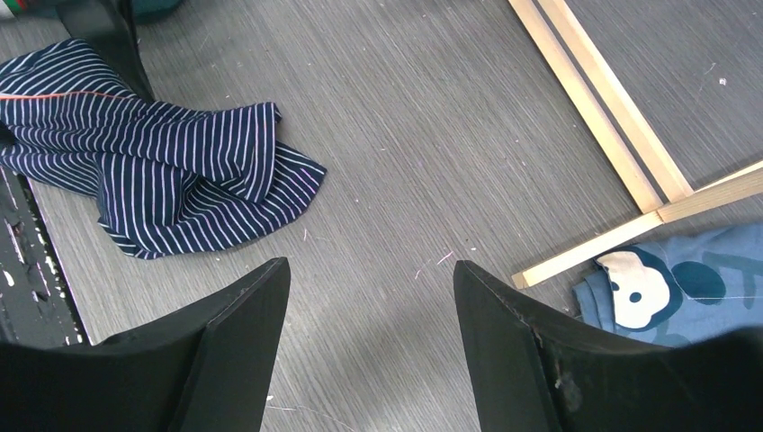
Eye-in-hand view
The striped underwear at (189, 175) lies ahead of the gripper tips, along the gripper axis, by 127 mm.
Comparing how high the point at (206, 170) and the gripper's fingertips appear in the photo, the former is higher.
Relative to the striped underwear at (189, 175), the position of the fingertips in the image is lower.
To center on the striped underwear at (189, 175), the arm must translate left.
